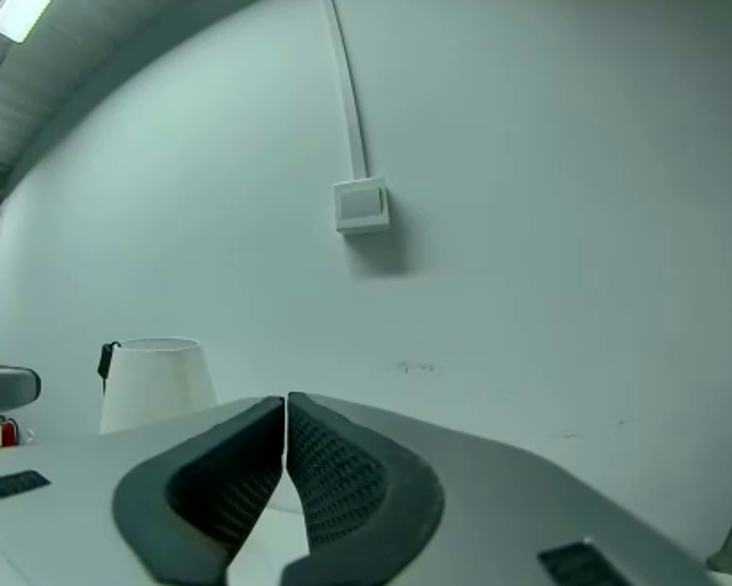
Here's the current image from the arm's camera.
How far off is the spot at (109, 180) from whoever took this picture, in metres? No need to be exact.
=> 0.59
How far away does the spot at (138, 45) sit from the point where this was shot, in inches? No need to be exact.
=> 25
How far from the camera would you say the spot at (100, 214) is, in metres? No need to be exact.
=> 0.59
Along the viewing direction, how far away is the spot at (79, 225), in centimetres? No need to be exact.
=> 61
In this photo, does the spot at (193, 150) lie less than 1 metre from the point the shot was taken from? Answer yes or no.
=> Yes
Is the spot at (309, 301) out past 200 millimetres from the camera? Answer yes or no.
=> Yes
